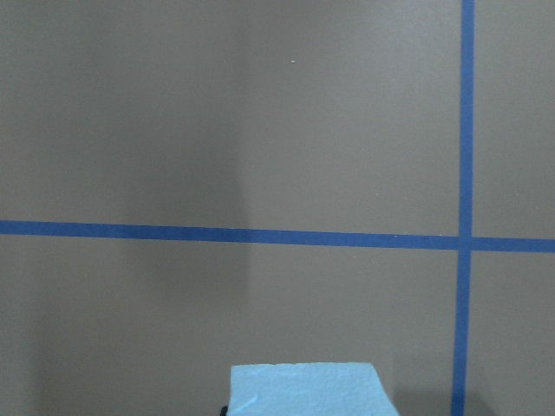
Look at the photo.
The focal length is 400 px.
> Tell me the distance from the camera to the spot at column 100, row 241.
28.8 centimeters.
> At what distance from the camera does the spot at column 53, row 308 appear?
28.5 centimeters.
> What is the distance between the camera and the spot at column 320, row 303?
29.2 centimeters.
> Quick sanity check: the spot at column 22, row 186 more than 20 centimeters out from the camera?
Yes.
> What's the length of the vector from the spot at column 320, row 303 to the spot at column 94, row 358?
16.5 centimeters.
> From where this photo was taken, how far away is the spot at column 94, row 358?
28.5 centimeters.
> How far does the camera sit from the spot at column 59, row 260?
28.6 centimeters.
